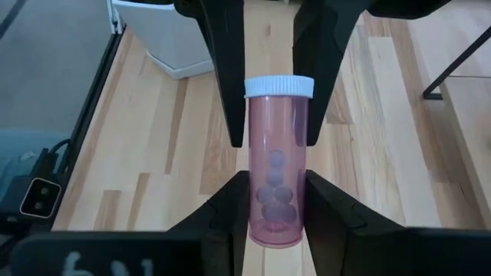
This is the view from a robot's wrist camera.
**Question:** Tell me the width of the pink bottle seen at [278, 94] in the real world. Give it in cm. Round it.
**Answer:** approx. 2 cm

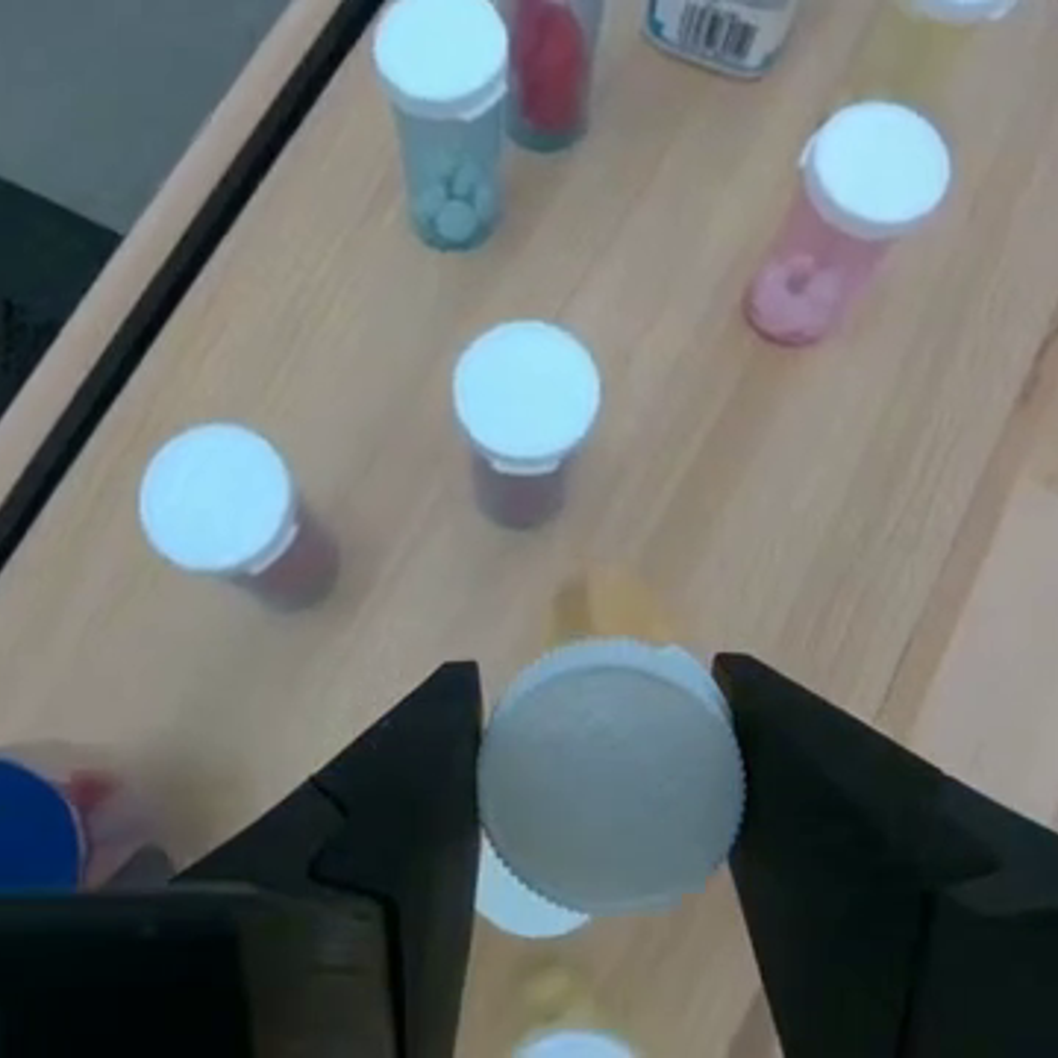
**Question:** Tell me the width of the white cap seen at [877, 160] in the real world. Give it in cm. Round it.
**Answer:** approx. 3 cm

